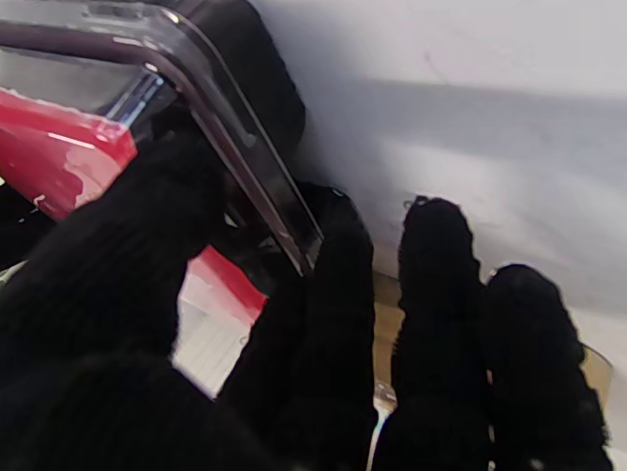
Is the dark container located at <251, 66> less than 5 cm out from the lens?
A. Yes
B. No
B
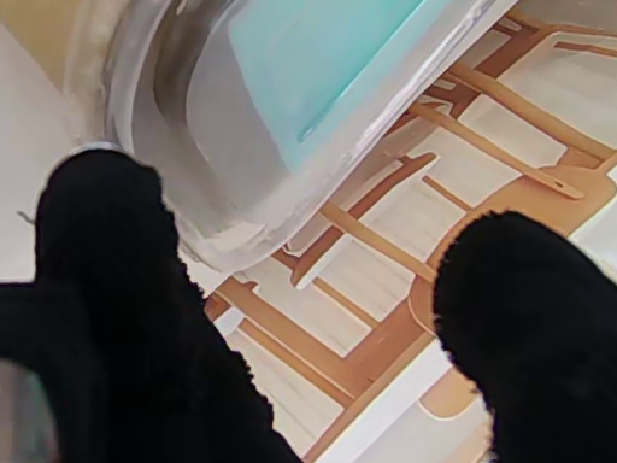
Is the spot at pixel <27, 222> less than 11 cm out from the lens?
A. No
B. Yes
A
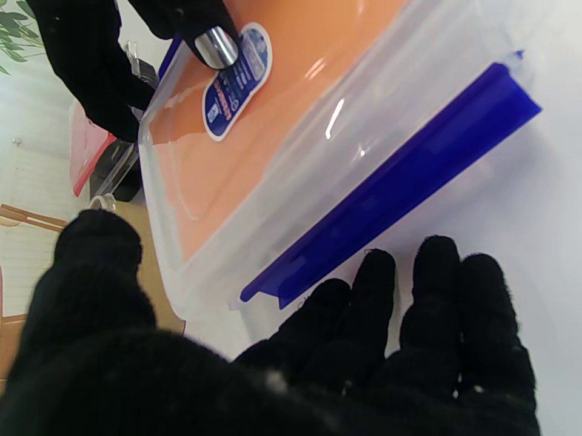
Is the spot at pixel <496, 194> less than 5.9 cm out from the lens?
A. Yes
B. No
B
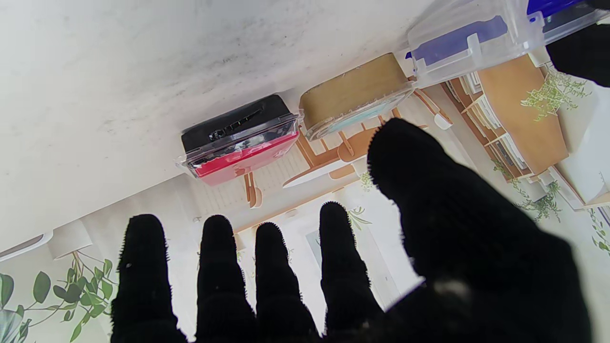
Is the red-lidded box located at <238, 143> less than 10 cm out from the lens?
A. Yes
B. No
B
